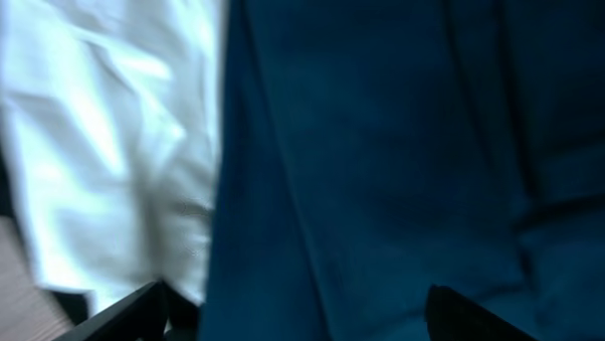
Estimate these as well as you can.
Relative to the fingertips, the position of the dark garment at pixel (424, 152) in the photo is higher.
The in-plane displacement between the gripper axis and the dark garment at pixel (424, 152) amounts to 6.0cm to the right and 1.7cm up.
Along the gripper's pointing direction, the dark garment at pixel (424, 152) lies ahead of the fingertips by 8.1cm.
